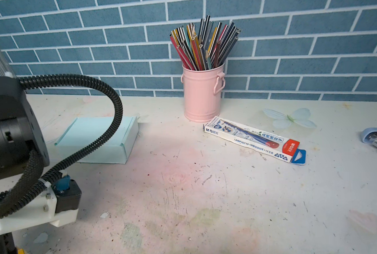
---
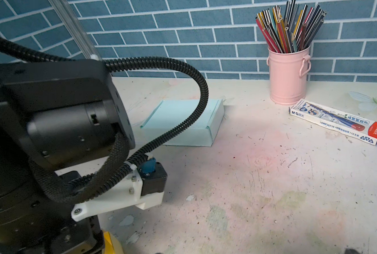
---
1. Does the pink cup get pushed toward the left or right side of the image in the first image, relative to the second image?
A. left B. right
A
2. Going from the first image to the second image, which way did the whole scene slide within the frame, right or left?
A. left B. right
B
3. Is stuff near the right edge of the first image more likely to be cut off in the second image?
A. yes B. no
A
